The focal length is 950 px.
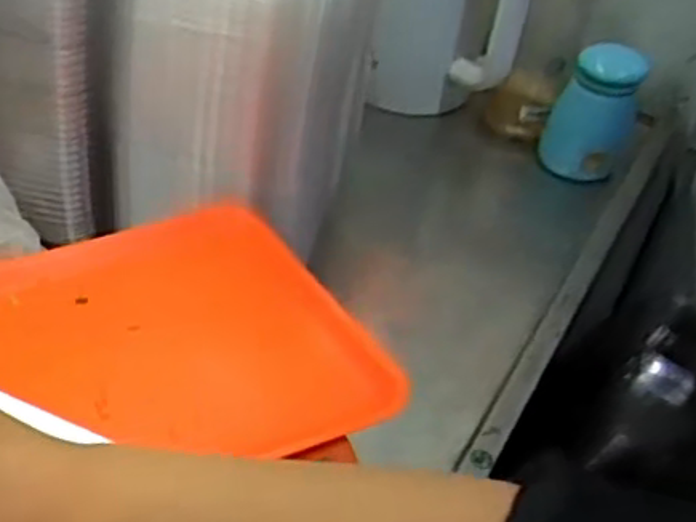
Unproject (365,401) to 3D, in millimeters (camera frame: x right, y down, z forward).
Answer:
(9, 88, 606)

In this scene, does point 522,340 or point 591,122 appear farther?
point 591,122

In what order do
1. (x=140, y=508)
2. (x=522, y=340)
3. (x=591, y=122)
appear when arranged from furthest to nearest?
(x=591, y=122) → (x=522, y=340) → (x=140, y=508)

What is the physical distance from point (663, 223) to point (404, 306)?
0.60 meters

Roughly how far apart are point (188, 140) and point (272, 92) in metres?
0.07

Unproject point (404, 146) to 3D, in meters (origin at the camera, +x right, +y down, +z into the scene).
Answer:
(0.063, -0.142, 1.241)

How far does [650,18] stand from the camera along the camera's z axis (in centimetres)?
131.5

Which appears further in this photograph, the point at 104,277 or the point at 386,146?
the point at 386,146

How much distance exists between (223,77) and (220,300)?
0.542 feet

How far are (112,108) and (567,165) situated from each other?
59.8 cm

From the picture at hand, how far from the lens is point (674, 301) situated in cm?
143.6

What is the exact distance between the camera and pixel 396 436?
2.589 feet

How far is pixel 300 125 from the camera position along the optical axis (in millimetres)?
737

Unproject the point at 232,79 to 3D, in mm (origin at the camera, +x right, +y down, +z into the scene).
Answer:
(-86, -133, 704)

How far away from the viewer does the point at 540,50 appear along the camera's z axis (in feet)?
3.81

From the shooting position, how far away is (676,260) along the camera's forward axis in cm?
141.5

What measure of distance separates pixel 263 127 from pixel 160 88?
0.274 feet

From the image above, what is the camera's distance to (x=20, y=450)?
0.26m

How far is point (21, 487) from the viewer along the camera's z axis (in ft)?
0.81

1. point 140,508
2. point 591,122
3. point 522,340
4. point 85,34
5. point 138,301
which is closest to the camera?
point 140,508

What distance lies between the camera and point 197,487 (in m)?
0.26

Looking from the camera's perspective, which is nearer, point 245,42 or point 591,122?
point 245,42

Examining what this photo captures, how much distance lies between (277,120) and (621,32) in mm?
764
